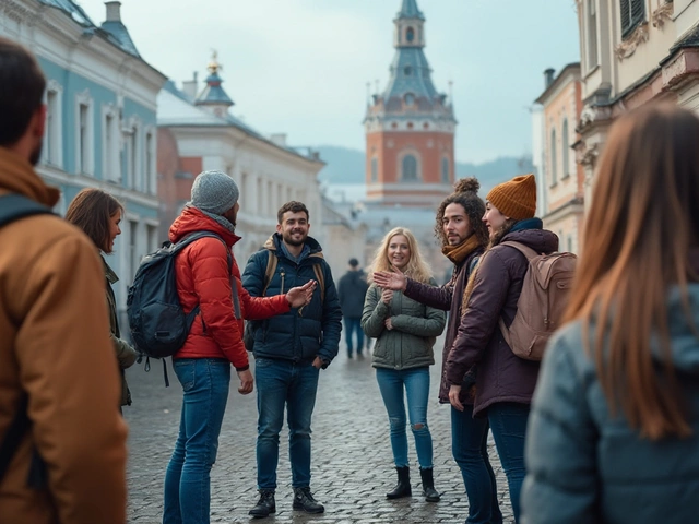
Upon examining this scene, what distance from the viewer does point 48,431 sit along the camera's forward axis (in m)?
2.85

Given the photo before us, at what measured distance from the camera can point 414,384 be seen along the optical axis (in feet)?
28.3

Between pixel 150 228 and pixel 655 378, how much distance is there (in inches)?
1548

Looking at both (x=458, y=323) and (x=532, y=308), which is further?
(x=458, y=323)

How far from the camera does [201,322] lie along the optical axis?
6484 millimetres

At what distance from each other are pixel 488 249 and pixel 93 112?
1151 inches

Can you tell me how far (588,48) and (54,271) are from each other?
775 inches

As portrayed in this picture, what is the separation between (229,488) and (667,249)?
257 inches

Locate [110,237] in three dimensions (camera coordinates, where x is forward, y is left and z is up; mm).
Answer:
(6047, 1093, 113)

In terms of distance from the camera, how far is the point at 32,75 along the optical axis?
3049mm

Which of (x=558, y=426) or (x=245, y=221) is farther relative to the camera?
(x=245, y=221)

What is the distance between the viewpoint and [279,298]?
750cm

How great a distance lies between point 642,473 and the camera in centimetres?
269

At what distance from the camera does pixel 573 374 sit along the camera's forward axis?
8.89 ft

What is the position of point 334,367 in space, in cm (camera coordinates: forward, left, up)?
(2320, 26, -185)

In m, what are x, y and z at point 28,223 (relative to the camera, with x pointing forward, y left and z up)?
(2.96, 0.72, 0.09)

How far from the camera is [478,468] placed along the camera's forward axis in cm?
673

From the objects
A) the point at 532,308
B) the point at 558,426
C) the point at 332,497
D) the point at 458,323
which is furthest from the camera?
the point at 332,497

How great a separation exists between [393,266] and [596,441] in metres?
6.08

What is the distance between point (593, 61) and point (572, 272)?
16126 millimetres

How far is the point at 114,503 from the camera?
9.74 feet

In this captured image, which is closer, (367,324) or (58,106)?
(367,324)

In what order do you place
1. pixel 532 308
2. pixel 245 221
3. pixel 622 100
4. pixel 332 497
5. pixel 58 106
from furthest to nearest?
pixel 245 221 > pixel 58 106 > pixel 622 100 > pixel 332 497 > pixel 532 308
